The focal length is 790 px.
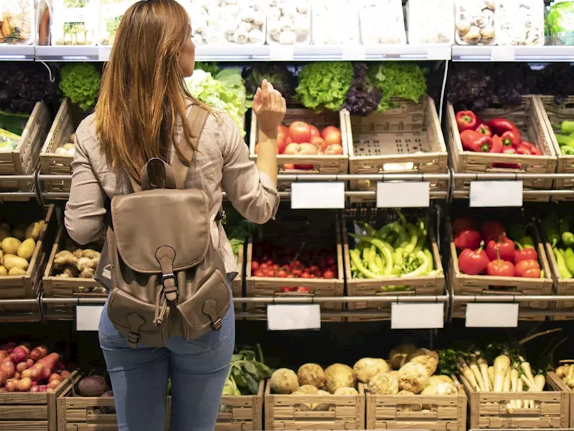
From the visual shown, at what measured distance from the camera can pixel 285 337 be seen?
3.94m

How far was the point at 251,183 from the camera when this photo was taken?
2.23m

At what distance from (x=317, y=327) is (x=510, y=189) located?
98 cm

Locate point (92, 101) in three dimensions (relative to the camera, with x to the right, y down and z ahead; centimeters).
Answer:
(-86, -50, 351)

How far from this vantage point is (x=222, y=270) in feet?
7.16

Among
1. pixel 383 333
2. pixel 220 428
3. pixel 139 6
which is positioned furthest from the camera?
pixel 383 333

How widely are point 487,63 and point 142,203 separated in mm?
2081

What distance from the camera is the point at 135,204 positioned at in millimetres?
2061

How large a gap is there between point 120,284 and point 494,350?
2099 millimetres

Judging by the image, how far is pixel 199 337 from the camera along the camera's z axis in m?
2.17

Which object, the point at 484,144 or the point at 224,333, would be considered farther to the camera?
the point at 484,144

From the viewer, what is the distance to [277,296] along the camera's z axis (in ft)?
10.9

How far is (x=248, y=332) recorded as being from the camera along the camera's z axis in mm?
3926

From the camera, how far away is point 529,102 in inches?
144

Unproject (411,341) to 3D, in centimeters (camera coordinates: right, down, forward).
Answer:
(61, 62, 389)

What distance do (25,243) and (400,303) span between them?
1636 millimetres

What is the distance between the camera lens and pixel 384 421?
10.5ft

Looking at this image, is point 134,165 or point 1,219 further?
point 1,219

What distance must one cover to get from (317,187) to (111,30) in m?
1.10

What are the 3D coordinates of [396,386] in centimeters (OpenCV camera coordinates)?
(46, 71, 330)

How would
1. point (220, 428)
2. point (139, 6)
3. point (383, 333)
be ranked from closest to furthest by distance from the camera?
point (139, 6) < point (220, 428) < point (383, 333)

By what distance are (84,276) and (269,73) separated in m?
1.21

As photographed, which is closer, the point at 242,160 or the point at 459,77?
the point at 242,160
